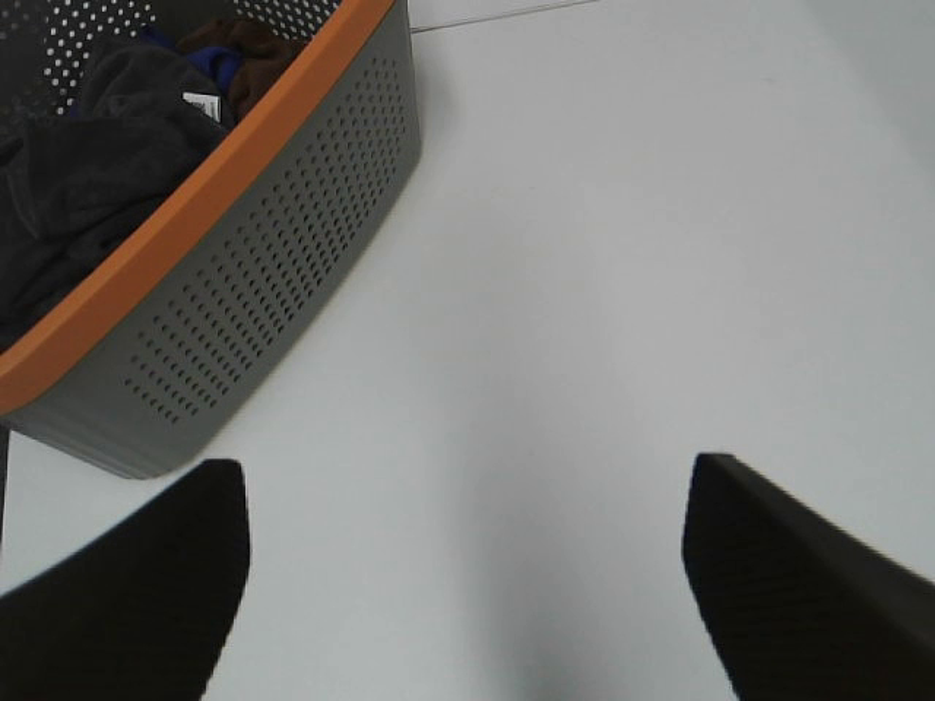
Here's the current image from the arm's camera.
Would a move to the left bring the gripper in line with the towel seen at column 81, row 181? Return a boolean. True
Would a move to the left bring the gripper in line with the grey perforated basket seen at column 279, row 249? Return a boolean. True
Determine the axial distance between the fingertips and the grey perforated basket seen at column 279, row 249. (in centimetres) 30.7 centimetres.
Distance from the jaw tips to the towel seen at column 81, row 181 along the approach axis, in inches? 12.9 inches.
